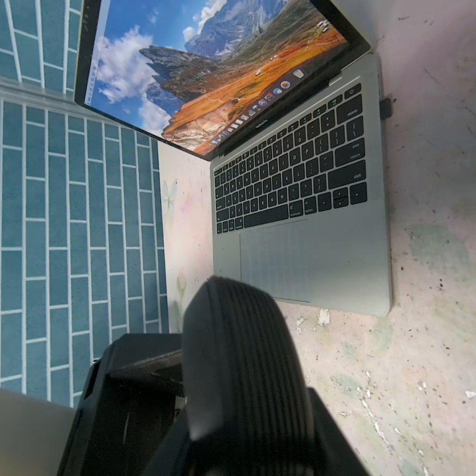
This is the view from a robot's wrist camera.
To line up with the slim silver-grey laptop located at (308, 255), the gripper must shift right.
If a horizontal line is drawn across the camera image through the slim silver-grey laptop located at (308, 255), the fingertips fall below it.
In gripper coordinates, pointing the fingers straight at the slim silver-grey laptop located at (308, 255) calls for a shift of 0.065 m right and 0.052 m down.
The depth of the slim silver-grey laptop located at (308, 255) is 0.294 m.
